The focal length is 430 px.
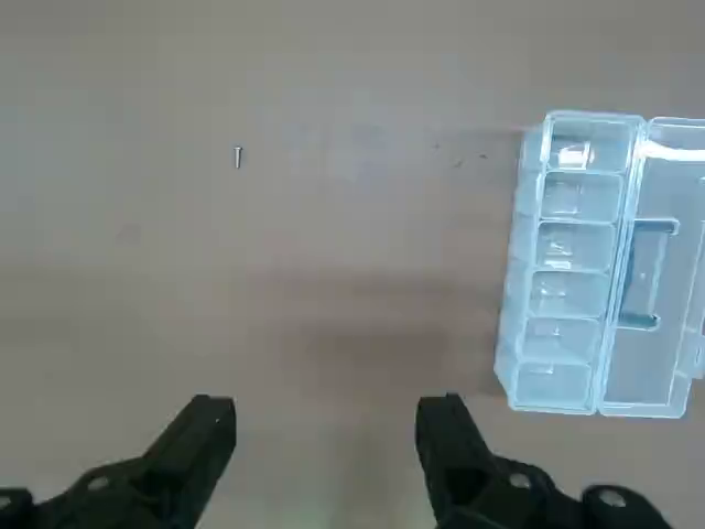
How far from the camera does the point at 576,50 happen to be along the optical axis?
543mm

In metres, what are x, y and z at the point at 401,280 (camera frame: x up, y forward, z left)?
(-0.016, 0.601, -0.064)

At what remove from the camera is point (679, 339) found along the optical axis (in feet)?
1.754

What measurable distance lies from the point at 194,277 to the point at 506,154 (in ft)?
1.523

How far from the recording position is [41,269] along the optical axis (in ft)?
2.015

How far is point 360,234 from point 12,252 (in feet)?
1.655

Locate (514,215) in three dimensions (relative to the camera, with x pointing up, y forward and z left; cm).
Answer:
(7.3, 57.9, -21.7)

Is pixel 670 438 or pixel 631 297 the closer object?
pixel 631 297

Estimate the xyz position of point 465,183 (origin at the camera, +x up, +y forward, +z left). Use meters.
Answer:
(0.116, 0.576, -0.148)

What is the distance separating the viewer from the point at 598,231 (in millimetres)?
527

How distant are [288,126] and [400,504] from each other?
0.593m

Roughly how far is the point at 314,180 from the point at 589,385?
44.3 centimetres

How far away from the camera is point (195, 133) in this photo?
0.573m

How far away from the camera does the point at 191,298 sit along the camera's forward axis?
24.21 inches

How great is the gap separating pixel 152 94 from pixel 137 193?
0.135 meters

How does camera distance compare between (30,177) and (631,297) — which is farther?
(30,177)

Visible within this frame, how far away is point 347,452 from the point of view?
0.653 metres

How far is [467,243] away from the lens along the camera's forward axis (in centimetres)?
59.0

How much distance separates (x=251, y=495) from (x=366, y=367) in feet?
0.933

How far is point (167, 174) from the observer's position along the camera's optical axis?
0.584 metres
